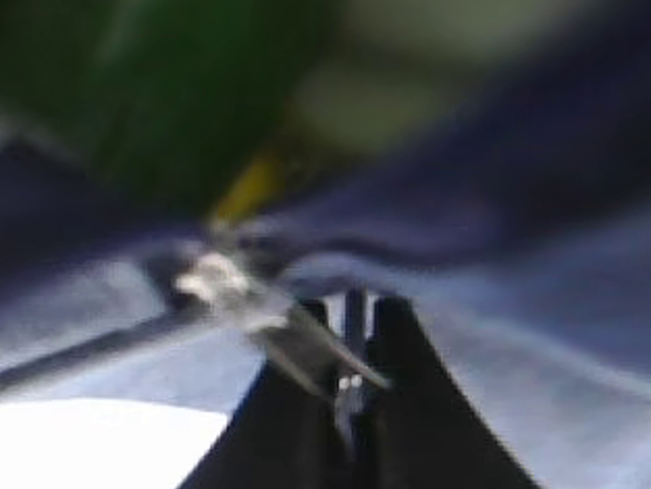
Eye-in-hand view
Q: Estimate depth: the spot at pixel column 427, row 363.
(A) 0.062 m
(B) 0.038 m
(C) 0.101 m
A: C
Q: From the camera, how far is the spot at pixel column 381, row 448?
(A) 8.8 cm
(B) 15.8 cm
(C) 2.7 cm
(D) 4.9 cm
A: A
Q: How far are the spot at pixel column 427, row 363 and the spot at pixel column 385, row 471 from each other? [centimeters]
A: 1.8 cm
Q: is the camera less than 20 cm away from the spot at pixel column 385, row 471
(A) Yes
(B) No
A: A
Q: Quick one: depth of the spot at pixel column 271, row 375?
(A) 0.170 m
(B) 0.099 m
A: B
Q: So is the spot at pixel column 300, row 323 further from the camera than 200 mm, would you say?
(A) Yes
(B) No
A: B
